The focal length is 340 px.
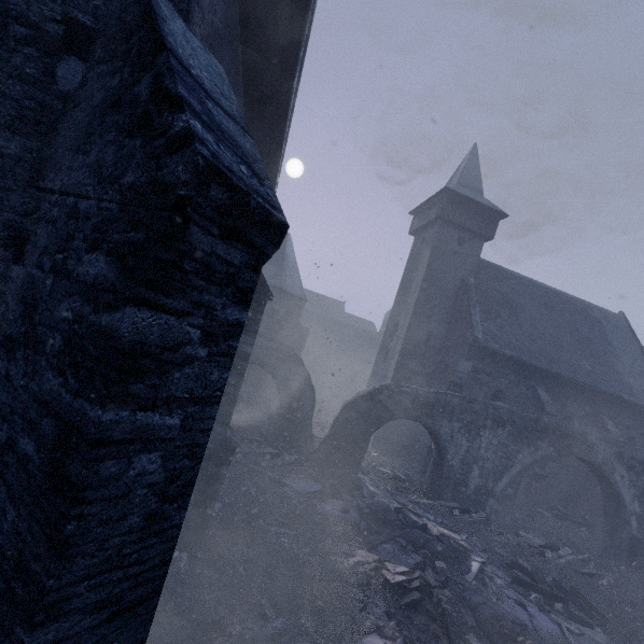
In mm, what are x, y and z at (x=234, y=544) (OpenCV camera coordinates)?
(-1674, 4241, 6522)

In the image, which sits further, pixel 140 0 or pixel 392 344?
pixel 392 344

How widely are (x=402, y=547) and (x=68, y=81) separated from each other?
32.4ft

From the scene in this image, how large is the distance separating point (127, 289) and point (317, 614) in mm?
6302

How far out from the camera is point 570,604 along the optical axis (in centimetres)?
901

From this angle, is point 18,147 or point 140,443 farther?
point 18,147

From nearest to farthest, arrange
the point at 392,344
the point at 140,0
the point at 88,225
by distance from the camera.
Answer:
1. the point at 88,225
2. the point at 140,0
3. the point at 392,344

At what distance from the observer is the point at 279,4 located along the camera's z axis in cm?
302

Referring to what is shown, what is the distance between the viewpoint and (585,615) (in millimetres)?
8710

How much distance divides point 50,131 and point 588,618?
45.5ft

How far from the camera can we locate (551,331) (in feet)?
66.7

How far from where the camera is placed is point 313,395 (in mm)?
13603

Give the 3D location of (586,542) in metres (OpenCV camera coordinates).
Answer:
(11.01, 9.18, 14.40)

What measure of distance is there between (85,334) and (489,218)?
75.1 ft

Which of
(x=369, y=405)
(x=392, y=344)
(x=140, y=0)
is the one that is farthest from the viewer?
(x=392, y=344)

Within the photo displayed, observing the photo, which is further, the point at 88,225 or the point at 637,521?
the point at 637,521

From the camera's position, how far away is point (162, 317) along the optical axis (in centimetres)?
151

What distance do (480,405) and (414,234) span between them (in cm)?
1366

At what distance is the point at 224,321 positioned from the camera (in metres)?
1.82

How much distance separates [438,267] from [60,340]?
798 inches

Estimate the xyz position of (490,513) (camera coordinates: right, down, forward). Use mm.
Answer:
(6384, 7253, 13076)

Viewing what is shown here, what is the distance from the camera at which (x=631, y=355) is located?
2174 centimetres

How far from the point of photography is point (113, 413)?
1.41 metres
